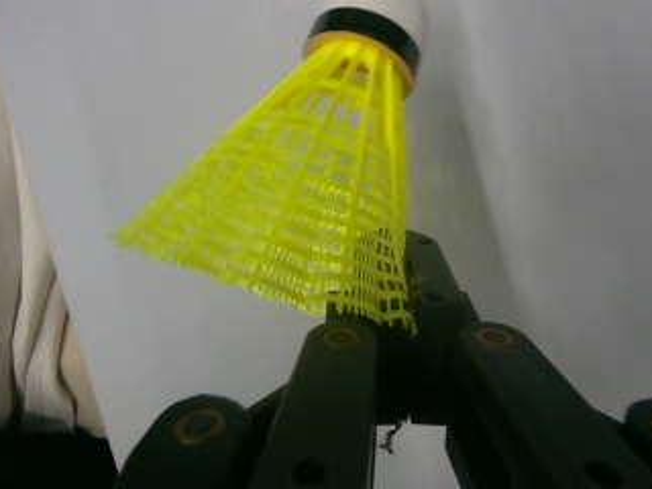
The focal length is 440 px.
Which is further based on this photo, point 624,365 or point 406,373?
point 624,365

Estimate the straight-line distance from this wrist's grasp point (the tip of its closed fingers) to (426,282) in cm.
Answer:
3.1

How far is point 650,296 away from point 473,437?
0.353ft

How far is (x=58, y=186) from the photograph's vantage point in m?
0.182

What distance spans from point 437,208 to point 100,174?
0.425 ft

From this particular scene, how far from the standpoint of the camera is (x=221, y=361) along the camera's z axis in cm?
17.1

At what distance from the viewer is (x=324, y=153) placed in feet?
0.244

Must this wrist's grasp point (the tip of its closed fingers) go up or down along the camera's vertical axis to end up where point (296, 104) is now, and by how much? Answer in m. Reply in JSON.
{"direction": "up", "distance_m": 0.030}

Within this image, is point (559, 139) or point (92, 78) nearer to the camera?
point (559, 139)

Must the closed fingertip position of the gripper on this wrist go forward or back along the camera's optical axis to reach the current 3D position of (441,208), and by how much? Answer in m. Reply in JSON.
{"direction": "forward", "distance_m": 0.035}

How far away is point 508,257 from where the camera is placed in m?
0.143

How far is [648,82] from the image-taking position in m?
0.130

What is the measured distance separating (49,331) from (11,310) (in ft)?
0.069

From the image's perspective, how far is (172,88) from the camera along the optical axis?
167mm

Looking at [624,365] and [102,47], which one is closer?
[624,365]

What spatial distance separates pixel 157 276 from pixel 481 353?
14.0 cm

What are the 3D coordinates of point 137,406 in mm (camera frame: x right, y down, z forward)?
(-75, 65, 181)

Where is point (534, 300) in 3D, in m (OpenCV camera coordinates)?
(0.069, 0.018, 0.142)

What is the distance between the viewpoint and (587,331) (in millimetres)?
139

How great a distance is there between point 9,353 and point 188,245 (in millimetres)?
237

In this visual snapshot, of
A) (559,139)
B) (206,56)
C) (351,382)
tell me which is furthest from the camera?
(206,56)

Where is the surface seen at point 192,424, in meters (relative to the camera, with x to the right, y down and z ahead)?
(-0.016, 0.022, 0.056)

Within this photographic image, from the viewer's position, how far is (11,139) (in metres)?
0.222

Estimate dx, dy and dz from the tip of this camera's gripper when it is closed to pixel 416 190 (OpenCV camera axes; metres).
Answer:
(0.016, -0.025, 0.037)

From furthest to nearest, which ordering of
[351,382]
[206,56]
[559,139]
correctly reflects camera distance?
[206,56] → [559,139] → [351,382]

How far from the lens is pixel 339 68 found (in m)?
0.077

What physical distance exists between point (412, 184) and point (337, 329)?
0.087 metres
